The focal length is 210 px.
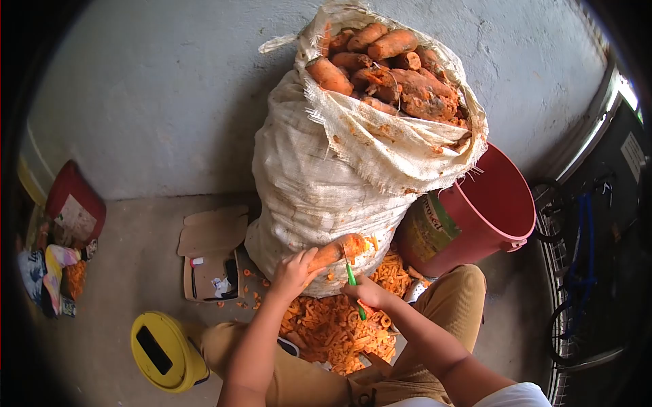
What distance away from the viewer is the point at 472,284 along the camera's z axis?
393mm

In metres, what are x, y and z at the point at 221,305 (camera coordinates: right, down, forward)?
(-0.456, 0.388, 0.694)

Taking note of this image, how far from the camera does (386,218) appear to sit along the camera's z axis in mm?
533

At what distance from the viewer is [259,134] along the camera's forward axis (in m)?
0.404

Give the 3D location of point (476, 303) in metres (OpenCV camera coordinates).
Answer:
(0.328, 0.217, 0.365)

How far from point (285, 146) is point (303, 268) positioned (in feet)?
0.731

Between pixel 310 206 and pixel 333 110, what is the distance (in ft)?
0.619

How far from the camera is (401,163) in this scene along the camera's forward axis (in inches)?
12.79

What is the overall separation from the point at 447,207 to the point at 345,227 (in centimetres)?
32.7

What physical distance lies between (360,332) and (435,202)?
536 mm

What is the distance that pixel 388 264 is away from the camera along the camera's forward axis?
0.890 meters

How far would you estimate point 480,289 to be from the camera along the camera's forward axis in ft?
1.248

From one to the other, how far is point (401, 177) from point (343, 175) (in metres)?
0.101

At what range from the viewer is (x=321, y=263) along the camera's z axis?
0.407 meters

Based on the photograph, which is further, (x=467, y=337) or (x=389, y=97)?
(x=467, y=337)

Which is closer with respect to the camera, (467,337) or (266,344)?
(266,344)

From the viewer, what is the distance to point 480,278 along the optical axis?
1.296 ft

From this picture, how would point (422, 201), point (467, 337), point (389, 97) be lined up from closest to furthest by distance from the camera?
point (389, 97), point (467, 337), point (422, 201)

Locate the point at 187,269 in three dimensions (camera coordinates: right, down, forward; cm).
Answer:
(-60.9, 25.0, 68.3)

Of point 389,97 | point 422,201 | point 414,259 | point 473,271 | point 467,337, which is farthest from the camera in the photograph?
point 414,259

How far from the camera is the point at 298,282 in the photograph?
36.8 centimetres

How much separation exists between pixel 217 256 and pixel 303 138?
2.326 feet

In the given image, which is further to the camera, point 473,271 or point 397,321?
point 473,271
